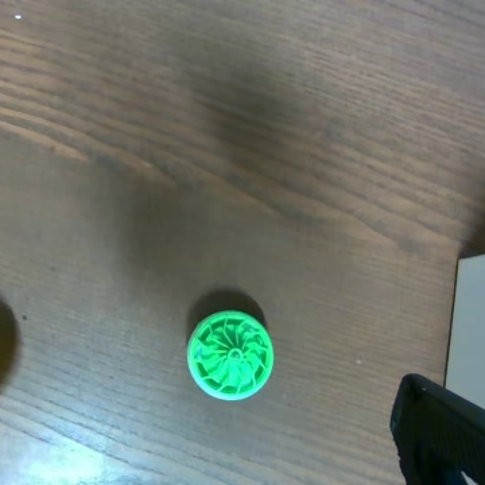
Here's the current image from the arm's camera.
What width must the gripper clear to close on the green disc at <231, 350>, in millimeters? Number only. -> 50
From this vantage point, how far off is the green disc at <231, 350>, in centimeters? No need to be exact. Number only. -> 26
